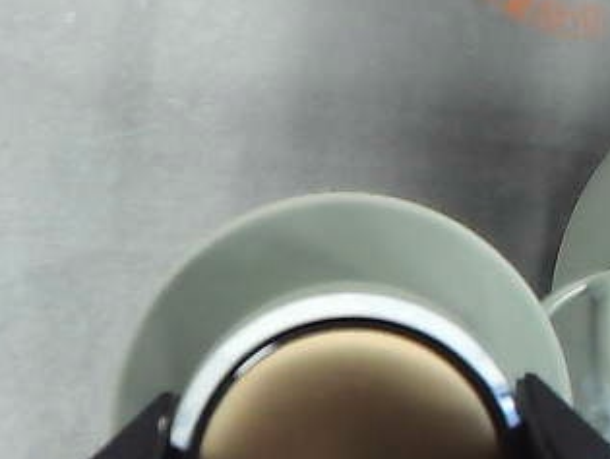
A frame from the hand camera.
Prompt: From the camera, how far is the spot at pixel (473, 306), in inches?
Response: It's about 4.8 inches away.

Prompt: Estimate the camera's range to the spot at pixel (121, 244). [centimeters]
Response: It's roughly 43.4 centimeters from the lens.

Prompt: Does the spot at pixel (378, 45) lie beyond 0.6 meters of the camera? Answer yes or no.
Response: No.

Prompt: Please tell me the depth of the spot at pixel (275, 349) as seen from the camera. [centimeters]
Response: 10.7 centimeters.

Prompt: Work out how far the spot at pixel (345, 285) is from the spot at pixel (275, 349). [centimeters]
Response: Somewhere around 1.2 centimeters.

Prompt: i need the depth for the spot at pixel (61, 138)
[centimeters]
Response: Maybe 44.5 centimeters.

